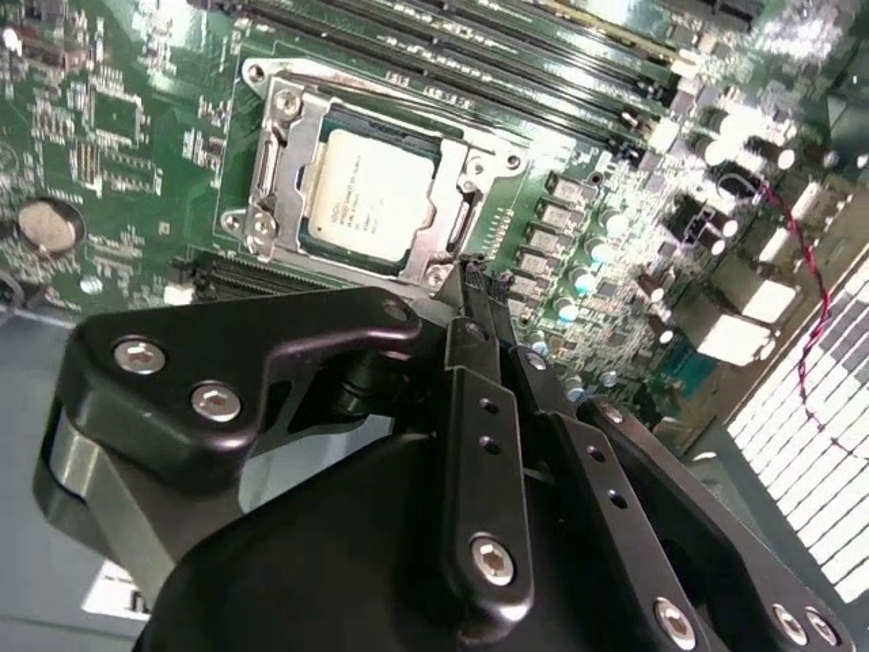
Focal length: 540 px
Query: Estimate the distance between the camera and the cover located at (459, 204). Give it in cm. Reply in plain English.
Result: Seen from the camera, the cover located at (459, 204) lies at a depth of 19.9 centimeters.
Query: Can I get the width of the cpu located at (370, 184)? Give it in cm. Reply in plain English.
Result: The width of the cpu located at (370, 184) is 4.4 centimeters.
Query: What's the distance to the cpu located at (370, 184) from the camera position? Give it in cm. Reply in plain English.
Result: The depth of the cpu located at (370, 184) is 19.3 centimeters.
